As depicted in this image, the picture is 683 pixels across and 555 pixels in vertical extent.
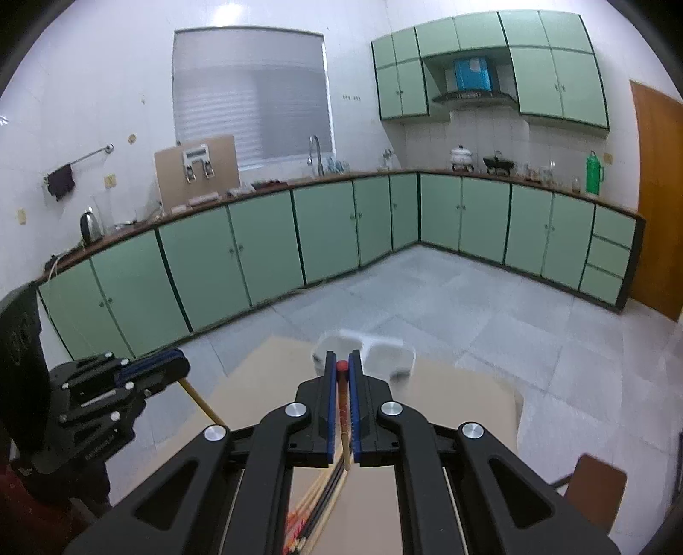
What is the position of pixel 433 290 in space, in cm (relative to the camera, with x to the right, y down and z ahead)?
(64.2, 0.1, 175.3)

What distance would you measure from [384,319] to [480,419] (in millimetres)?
1158

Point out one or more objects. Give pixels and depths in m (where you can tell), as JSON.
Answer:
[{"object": "tan bench", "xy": [461, 397], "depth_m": 0.408}, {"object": "red-tipped chopstick", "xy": [342, 410]}, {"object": "white holder", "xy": [384, 348], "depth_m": 0.388}]

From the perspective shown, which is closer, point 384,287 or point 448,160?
point 384,287

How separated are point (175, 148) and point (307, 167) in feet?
3.948

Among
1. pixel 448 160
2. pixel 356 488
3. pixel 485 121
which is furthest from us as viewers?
pixel 448 160

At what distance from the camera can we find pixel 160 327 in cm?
129.4

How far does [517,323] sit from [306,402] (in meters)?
1.635

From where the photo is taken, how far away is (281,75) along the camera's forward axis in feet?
5.398

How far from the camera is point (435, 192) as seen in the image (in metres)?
2.230

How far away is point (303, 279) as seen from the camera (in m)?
1.853

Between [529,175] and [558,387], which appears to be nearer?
[558,387]

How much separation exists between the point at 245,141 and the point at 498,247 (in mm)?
2257

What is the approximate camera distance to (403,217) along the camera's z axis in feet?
7.648

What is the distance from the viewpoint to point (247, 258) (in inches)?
60.58

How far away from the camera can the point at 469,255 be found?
2.203m

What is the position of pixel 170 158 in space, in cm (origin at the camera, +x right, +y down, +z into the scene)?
(-103.7, -79.9, 118.5)

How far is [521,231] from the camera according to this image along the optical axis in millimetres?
1696
